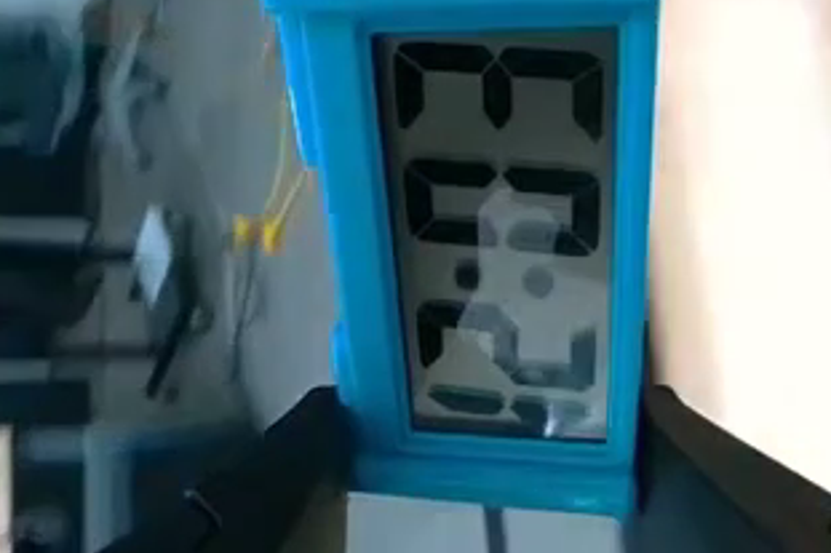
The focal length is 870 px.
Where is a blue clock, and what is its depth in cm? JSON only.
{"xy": [466, 30], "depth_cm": 7.5}
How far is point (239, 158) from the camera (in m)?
3.221
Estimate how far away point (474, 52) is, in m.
0.077
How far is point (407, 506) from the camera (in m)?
2.138
